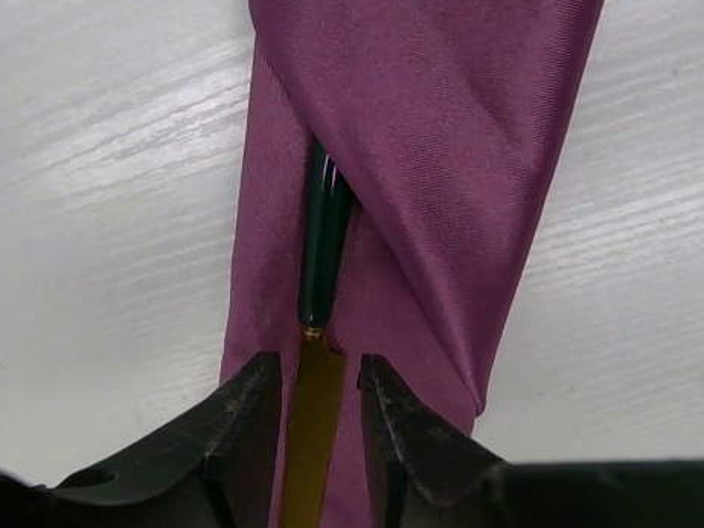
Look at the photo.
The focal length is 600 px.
Looking through the camera, the spot at pixel (92, 484) is about 7 cm away.
The spot at pixel (102, 22) sits 16 cm from the camera.
The estimated depth of the spot at pixel (608, 84) from the camera is 17 cm.
